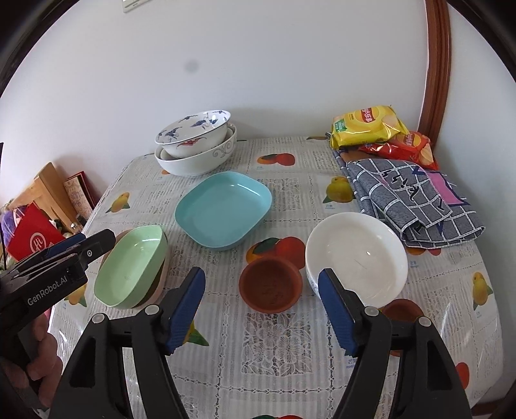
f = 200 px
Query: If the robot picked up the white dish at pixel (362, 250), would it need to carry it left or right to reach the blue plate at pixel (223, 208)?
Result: Left.
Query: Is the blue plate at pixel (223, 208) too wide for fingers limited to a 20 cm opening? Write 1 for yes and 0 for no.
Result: 0
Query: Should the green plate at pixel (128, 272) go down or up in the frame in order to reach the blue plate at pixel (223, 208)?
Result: Up.
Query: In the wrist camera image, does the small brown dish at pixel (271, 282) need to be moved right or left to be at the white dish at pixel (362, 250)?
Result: Right.
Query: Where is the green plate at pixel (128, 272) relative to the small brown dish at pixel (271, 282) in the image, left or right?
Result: Left.
